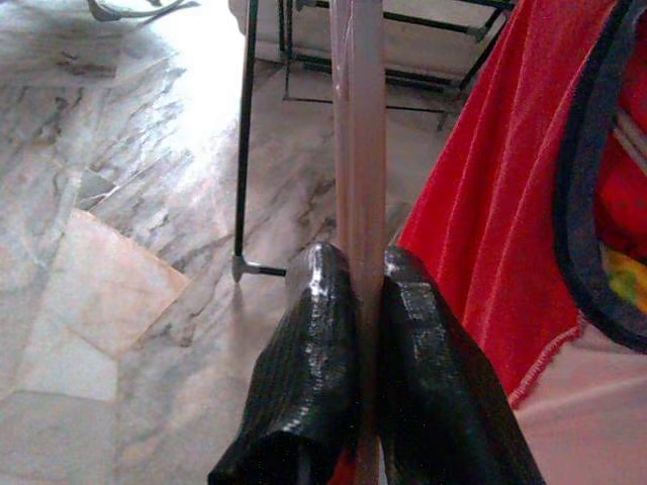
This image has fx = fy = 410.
Q: Range to the spot at pixel (x=101, y=432)?
(A) 992 millimeters (B) 1490 millimeters (C) 660 millimeters (D) 439 millimeters
A: (C)
Q: Distance of the spot at pixel (x=362, y=344) from camera < 200 millimeters?
(A) Yes (B) No
A: (A)
Q: Depth to the spot at pixel (x=191, y=193), please.
(A) 965 millimeters (B) 1442 millimeters (C) 2156 millimeters
A: (A)
